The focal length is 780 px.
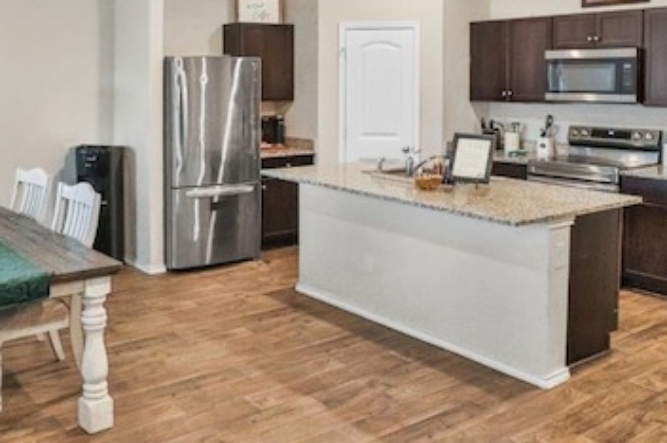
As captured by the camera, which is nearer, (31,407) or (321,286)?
(31,407)

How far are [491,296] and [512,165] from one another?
91.9 inches

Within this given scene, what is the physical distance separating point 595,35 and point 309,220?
8.44 feet

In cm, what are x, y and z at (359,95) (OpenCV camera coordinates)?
(21, -109, 674)

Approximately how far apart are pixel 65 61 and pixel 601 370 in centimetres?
438

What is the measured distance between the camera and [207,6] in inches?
264

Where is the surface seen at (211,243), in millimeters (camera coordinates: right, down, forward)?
(-970, 172, 6075)

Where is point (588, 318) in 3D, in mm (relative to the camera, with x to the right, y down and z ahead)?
(1291, 497, 4163)

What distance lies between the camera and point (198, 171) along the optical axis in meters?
5.92

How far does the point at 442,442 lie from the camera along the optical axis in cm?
328

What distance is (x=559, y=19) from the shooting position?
615 cm

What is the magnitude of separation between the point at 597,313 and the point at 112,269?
8.35 ft

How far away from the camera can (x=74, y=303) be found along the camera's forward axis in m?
3.43

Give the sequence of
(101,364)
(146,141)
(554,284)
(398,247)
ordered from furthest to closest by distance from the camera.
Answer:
1. (146,141)
2. (398,247)
3. (554,284)
4. (101,364)

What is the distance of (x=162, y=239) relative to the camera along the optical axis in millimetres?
5967

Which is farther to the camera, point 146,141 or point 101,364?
point 146,141

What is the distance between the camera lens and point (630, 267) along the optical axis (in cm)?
560

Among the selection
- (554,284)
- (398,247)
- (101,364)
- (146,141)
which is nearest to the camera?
(101,364)

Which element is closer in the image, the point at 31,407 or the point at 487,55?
the point at 31,407

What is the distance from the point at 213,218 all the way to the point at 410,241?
81.4 inches

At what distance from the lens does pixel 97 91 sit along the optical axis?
6.12 meters

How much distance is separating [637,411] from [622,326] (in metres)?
1.31

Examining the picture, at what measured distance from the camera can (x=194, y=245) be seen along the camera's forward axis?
5.98 meters
